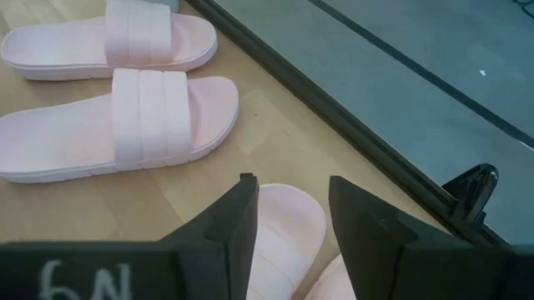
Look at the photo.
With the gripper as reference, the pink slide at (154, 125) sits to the left.
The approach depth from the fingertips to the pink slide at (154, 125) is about 15 cm.
